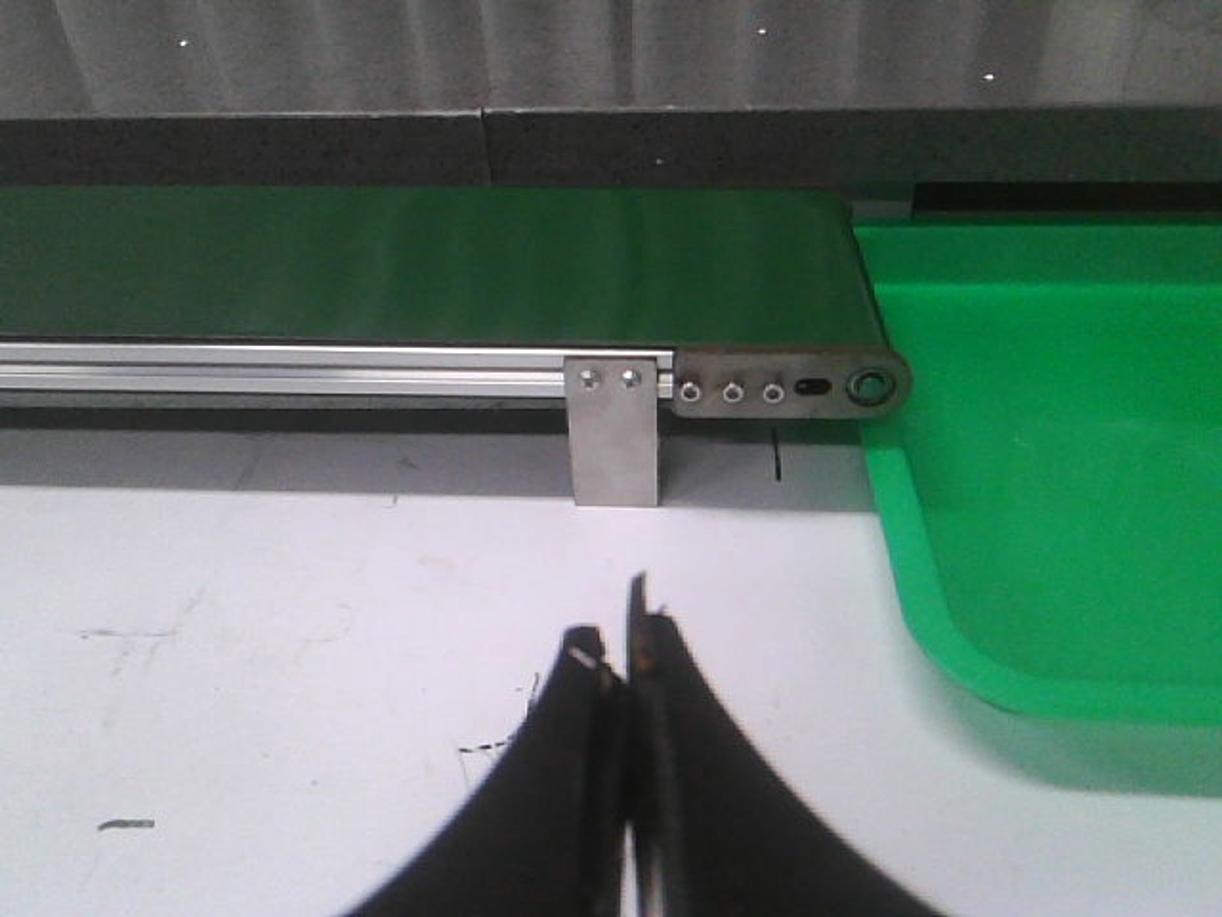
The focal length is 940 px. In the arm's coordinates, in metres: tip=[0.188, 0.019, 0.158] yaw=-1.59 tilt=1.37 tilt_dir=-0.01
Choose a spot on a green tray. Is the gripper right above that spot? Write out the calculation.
Green tray: pixel (1060, 480)
Going straight down, the gripper lands: below the image
Error right in the image: about 0.167 m
Error up in the image: about 0.222 m
Image right, in the arm's axes = (cos(yaw), sin(yaw)) = (cos(-1.59), sin(-1.59)) = (-0.019, -1.000)
Image up, in the arm's axes = (-sin(yaw), cos(yaw)) = (1.000, -0.019)
Move = error right * image right + error up * image up = 0.167 * (-0.019, -1.000) + 0.222 * (1.000, -0.019) = (0.219, -0.171) m
Goal = tip + move = (0.188, 0.019) + (0.219, -0.171) = (0.407, -0.152) m
Length of the move = sqrt(0.219^2 + (-0.171)^2) = 0.278 m
Lined up (within 0.02 m)? 0.278 >= 0.02, so no
